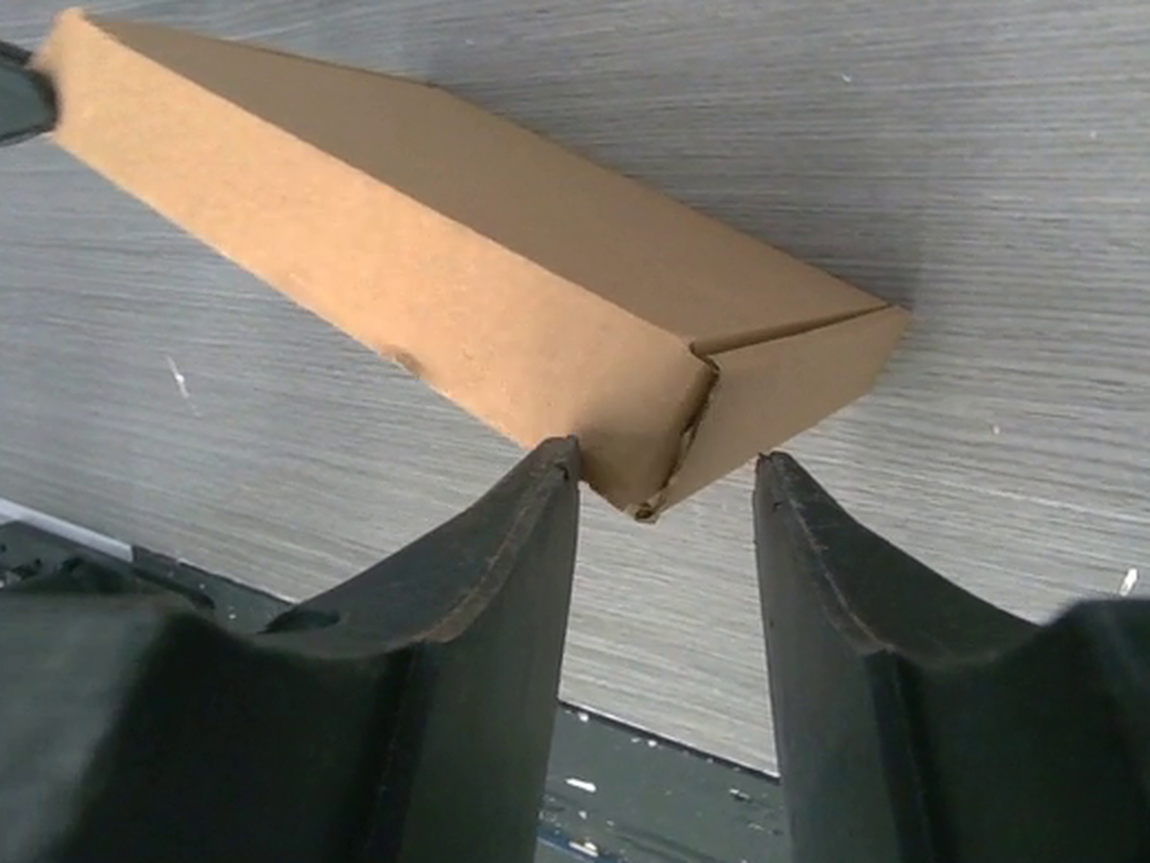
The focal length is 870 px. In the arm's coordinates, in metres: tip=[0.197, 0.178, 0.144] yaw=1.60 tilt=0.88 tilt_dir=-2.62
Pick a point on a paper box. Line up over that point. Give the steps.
Paper box: pixel (568, 301)
Spot straight below the gripper: (664, 465)
Error right in the picture ≈ -0.017 m
Error up in the picture ≈ 0.028 m
Picture right, in the arm's axes = (cos(yaw), sin(yaw)) = (cos(1.60), sin(1.60)) = (-0.029, 1.000)
Picture up, in the arm's axes = (-sin(yaw), cos(yaw)) = (-1.000, -0.029)
Move = error right × picture right + error up × picture up = -0.017 × (-0.029, 1.000) + 0.028 × (-1.000, -0.029) = (-0.028, -0.018) m
New position = tip + move = (0.197, 0.178) + (-0.028, -0.018) = (0.169, 0.160) m
Length of the move = √((-0.028)² + (-0.018)²) = 0.033 m
Lined up already (within 0.02 m)? 0.033 ≥ 0.02, so no
